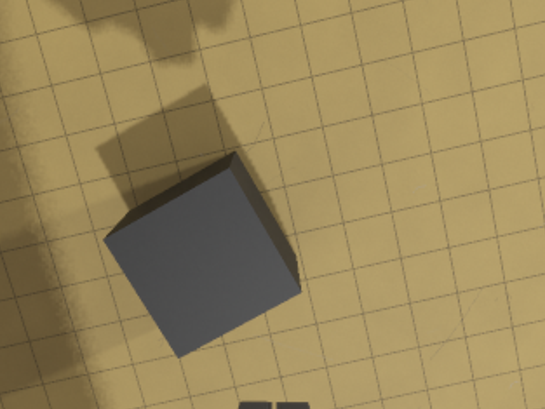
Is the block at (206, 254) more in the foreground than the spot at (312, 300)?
Yes.
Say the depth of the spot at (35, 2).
Roughly 0.283 m.
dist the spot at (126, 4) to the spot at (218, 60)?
Just about 0.040 m.
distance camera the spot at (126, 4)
It's 0.283 m away.
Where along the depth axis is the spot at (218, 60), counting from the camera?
Maybe 0.287 m.
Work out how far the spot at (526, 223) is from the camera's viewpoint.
Roughly 0.300 m.
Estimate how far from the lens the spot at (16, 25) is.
The spot at (16, 25) sits about 0.284 m away.
